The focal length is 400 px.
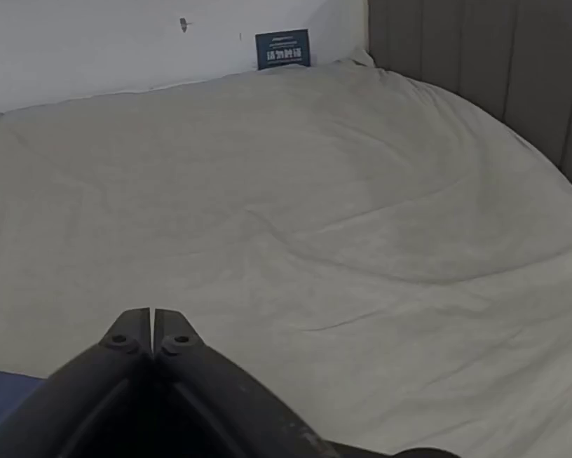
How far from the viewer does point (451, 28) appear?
2.479 ft

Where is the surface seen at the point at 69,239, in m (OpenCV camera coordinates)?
(-0.297, 0.024, 0.500)

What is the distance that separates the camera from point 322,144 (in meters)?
0.717

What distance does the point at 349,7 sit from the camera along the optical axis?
117.4 cm

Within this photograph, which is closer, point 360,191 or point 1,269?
point 1,269

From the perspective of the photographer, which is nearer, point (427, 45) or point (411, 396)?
point (411, 396)

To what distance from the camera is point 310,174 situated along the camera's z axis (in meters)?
0.636

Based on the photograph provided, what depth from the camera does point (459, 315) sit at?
41.5 centimetres

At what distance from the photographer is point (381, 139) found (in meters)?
0.719

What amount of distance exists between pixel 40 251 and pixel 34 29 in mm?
879

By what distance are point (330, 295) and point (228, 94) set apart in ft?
2.288

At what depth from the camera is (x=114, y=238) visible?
509 mm

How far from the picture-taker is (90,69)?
1046 mm

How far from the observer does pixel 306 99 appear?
0.913m

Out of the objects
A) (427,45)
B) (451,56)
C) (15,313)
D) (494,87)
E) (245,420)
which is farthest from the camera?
(427,45)

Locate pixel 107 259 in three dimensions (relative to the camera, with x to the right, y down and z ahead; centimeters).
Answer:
(-22.4, 4.5, 47.7)

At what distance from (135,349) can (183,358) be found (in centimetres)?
1.2

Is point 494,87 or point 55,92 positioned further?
point 55,92

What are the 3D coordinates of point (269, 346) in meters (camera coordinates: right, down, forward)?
(-0.012, 0.117, 0.397)

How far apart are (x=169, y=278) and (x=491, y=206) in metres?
0.445

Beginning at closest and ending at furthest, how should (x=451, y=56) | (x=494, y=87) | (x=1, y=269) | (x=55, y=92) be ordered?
(x=1, y=269), (x=494, y=87), (x=451, y=56), (x=55, y=92)

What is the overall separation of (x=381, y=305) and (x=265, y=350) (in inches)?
5.25

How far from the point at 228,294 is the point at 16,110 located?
99.6 cm
